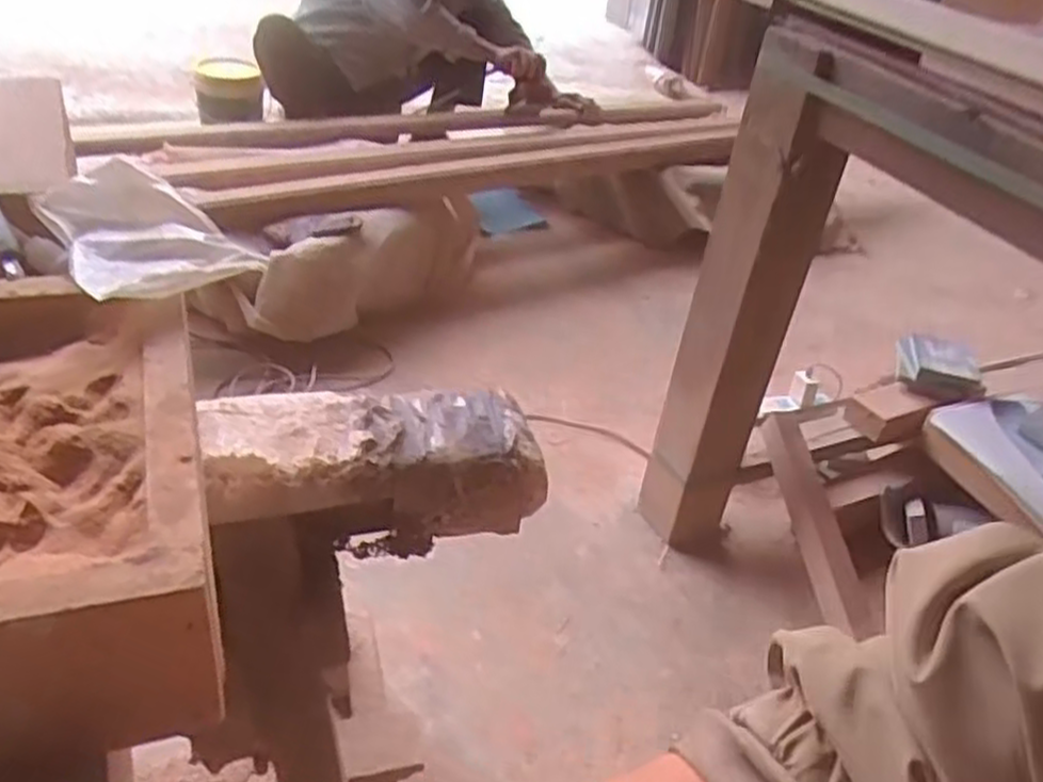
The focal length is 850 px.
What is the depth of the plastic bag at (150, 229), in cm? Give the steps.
Edge pixels: (32, 198), (266, 270)
True span ≈ 11.5 cm
Span in pixels = √((266 - 32)² + (270 - 198)²) = 245 px
Depth = focal length · true span / span in pixels = 850 · 11.5 / 245 = 39.9 cm
